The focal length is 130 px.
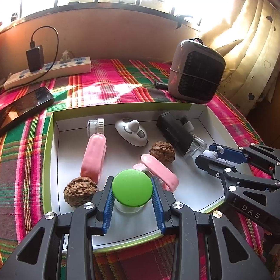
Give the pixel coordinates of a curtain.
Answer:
(261, 54)

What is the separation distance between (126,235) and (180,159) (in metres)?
0.111

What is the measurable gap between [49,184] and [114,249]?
0.250ft

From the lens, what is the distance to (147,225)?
10.7 cm

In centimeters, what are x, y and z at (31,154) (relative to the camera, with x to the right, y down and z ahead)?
(-13.6, 1.6, 12.5)

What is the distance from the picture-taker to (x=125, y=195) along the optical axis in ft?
0.306

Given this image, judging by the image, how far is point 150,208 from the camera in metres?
0.119

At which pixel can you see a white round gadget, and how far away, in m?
(131, 132), 0.149 m

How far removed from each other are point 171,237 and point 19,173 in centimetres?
18.5

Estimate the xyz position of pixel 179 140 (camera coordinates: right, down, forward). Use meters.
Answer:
(0.048, 0.001, 0.159)

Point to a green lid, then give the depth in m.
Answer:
[132,186], 0.099 m

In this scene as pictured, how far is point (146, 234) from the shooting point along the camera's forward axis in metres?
0.101

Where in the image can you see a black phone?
(18,113)

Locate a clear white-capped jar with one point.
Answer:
[96, 127]

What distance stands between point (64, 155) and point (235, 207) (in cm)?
18.2

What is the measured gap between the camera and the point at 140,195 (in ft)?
0.313

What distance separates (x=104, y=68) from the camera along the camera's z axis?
317mm

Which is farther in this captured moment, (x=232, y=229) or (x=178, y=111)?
(x=178, y=111)

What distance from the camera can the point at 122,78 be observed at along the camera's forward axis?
0.289 metres

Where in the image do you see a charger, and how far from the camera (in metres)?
[35, 59], 0.203 metres

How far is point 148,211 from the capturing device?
117mm

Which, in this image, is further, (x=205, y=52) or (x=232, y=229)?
(x=205, y=52)

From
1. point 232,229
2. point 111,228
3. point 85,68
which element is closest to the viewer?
point 232,229
